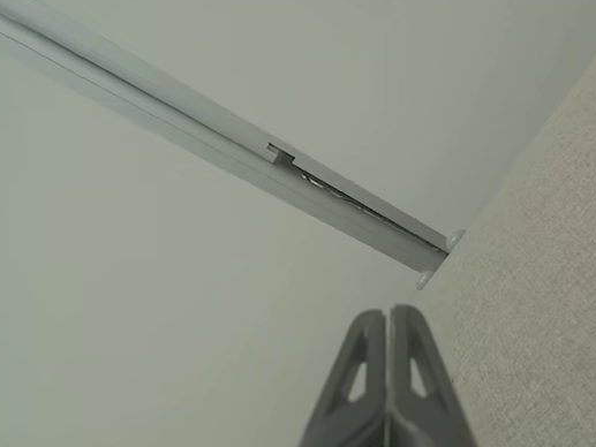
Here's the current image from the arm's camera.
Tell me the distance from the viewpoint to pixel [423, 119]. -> 681 mm
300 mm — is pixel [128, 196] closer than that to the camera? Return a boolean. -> false
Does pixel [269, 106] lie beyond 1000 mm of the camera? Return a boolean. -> false
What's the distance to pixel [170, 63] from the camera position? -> 681 mm
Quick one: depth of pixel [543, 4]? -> 623 mm
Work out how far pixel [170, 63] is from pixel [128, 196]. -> 171 mm
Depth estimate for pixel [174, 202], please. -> 740 mm
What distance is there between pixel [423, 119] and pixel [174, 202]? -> 323 mm
